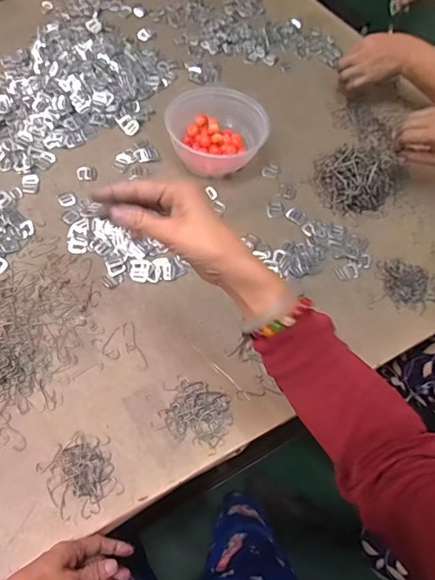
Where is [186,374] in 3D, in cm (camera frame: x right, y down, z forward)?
(-4.6, 11.4, 58.6)

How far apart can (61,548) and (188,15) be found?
1.07 m

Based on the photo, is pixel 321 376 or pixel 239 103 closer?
pixel 321 376

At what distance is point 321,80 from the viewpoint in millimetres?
966

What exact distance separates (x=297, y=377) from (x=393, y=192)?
0.54 m

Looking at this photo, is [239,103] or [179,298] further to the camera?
[239,103]

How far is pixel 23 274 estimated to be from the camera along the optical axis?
0.63 m

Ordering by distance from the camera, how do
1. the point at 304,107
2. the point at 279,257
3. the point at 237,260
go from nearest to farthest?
the point at 237,260 → the point at 279,257 → the point at 304,107

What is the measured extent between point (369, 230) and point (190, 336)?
0.35 metres

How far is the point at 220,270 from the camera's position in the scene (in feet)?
1.24

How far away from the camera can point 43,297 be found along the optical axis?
2.006ft

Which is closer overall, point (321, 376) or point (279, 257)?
point (321, 376)

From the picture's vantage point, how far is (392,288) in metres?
0.72

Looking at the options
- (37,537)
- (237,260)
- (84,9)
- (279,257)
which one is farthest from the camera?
(84,9)

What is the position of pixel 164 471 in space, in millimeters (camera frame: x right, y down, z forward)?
(-65, 215, 511)

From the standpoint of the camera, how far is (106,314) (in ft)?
2.01

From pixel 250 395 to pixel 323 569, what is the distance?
0.85 metres

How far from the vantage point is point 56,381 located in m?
0.55

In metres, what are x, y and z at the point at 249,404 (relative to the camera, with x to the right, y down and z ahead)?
(0.035, 0.149, 0.574)

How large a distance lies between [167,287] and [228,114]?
1.129 ft

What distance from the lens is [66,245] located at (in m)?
0.66

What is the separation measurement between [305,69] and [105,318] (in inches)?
27.18

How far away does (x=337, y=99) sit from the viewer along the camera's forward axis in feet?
3.09
